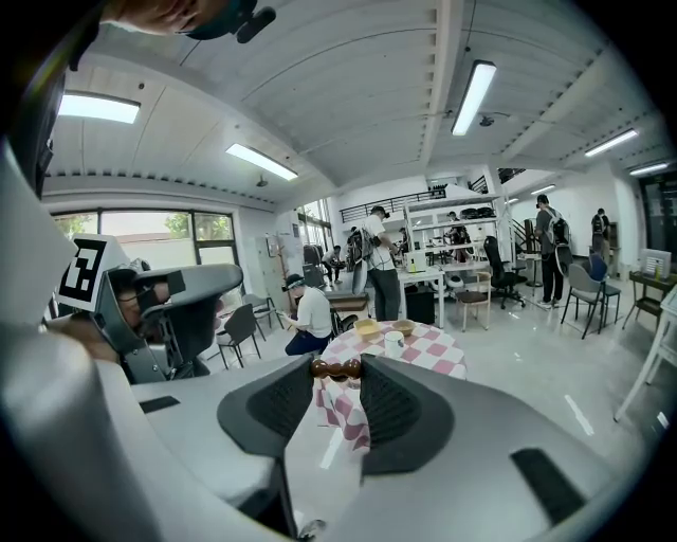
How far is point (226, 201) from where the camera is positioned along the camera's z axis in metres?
2.624

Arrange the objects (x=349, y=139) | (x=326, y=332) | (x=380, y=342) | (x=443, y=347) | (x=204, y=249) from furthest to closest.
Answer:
(x=204, y=249) → (x=349, y=139) → (x=326, y=332) → (x=380, y=342) → (x=443, y=347)

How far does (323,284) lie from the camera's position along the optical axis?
5068mm

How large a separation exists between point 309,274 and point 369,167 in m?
3.125

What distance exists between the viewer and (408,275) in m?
1.854

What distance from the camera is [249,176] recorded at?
2353 millimetres

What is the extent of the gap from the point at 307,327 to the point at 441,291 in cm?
160.1

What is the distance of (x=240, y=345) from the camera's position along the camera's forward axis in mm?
2181

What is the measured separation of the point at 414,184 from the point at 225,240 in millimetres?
8292

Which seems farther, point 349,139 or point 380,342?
point 349,139

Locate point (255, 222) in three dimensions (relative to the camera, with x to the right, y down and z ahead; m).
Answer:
(-1.938, -1.147, 3.370)

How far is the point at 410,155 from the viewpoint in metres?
2.490

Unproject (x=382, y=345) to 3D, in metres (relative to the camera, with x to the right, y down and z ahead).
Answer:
(0.199, 0.335, 0.672)

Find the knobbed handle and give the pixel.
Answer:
(335, 367)

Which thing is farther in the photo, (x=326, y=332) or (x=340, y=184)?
(x=340, y=184)

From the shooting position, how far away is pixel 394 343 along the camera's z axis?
540mm

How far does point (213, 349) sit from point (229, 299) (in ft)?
4.080

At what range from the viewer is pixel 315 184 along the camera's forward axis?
335.3 cm
